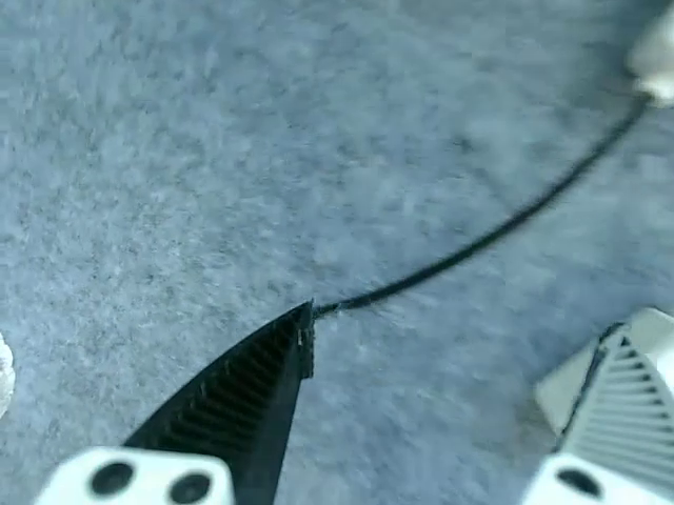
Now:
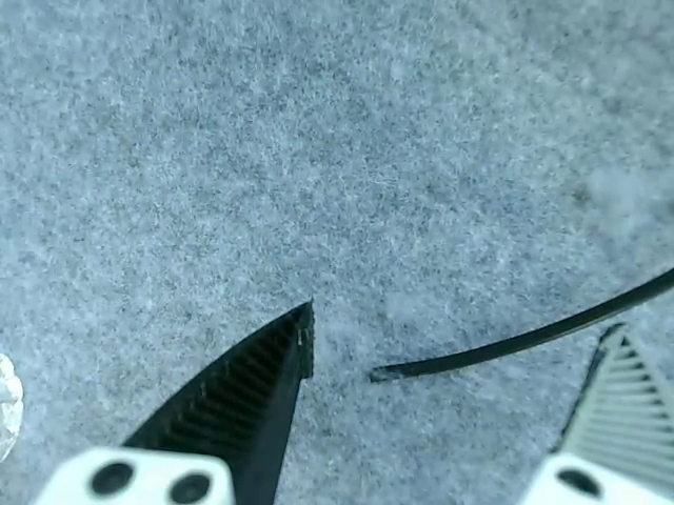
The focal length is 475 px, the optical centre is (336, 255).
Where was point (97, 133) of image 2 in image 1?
[59, 123]
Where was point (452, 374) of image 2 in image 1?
[378, 309]
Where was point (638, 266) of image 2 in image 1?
[519, 199]
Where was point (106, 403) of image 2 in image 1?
[86, 361]
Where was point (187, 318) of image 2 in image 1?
[150, 279]
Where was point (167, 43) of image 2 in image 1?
[112, 42]
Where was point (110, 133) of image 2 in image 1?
[70, 122]
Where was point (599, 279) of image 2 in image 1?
[490, 213]
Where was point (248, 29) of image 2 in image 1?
[178, 24]
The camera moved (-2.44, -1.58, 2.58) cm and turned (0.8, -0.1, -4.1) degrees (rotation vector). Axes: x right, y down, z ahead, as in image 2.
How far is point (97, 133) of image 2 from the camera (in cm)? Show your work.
In image 1: (59, 123)
Lens distortion: small
Without the rotation = (59, 123) rotated by (-0.8, 0.1, 4.1) degrees = (71, 111)
Parallax in x = 71 - 97 = -26 px
Pixels from centre = 71 - 336 = -265 px
Depth = (focal length · move right - pixels from centre · move ahead) / parallax = (475 · (-2.44) - (-265) · 2.58) / (-26) = (-1159 - (-683.7)) / (-26) = -475.3 / (-26) = 18.3 cm
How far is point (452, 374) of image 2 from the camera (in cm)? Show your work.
In image 1: (378, 309)
Lens distortion: small
Without the rotation = (378, 309) rotated by (-0.8, 0.1, 4.1) degrees = (375, 319)
Parallax in x = 375 - 452 = -77 px
Pixels from centre = 375 - 336 = 39 px
Depth = (focal length · move right - pixels from centre · move ahead) / parallax = (475 · (-2.44) - 39 · 2.58) / (-77) = (-1159 - 100.62) / (-77) = -1259.62 / (-77) = 16.4 cm
